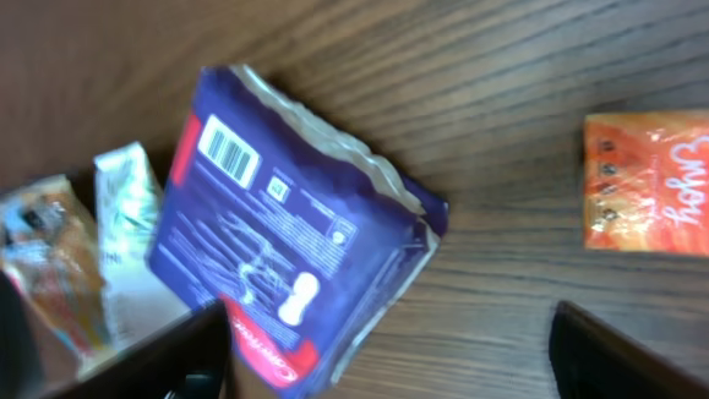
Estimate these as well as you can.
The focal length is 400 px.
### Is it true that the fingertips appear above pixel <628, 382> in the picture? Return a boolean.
true

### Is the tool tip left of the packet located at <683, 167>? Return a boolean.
true

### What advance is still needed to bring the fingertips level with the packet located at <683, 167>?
~0.050 meters

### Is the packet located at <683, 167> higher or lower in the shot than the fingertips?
higher

